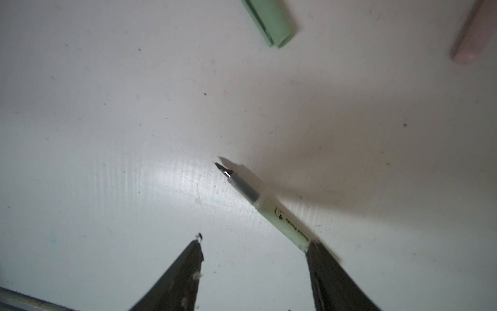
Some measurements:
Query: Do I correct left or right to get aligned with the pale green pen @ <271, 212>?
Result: right
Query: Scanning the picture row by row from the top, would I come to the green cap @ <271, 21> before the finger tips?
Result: yes
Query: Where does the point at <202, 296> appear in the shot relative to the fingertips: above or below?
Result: below
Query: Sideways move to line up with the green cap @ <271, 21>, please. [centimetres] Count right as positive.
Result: 1.2
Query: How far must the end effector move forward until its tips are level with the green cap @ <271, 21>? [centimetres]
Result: 6.4
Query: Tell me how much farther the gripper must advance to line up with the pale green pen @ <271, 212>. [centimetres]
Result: 3.5
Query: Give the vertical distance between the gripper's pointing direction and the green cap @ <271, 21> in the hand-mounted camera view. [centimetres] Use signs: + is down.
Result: -10.6
